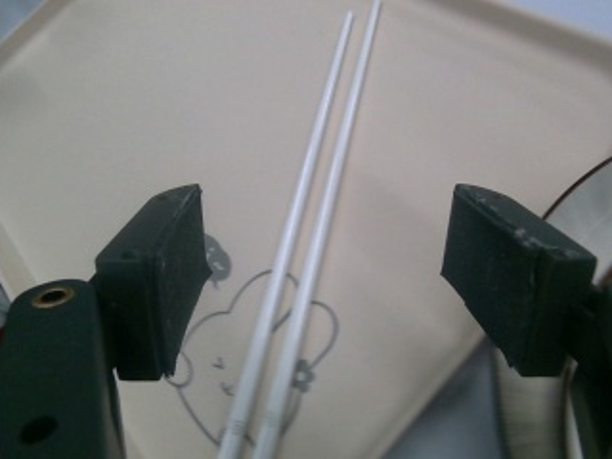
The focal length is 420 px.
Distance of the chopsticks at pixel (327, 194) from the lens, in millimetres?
Its depth is about 188 millimetres.
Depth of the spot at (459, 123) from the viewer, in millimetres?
It's about 184 millimetres away.
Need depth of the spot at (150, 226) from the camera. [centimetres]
Around 8.3 centimetres.
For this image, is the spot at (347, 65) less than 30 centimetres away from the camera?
Yes
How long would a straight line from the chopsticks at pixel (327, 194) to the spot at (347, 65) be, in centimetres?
They're about 7.6 centimetres apart.
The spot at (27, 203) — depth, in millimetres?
252 millimetres, roughly.
